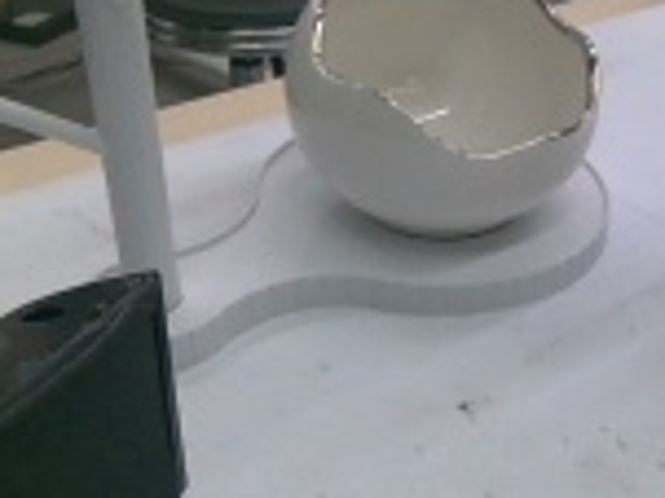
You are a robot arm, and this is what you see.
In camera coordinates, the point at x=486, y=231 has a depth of 43cm.
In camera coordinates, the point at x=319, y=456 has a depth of 34cm.
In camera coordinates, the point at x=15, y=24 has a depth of 230cm.
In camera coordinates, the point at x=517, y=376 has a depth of 37cm.
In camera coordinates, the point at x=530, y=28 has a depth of 44cm.
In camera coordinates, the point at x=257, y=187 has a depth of 47cm.
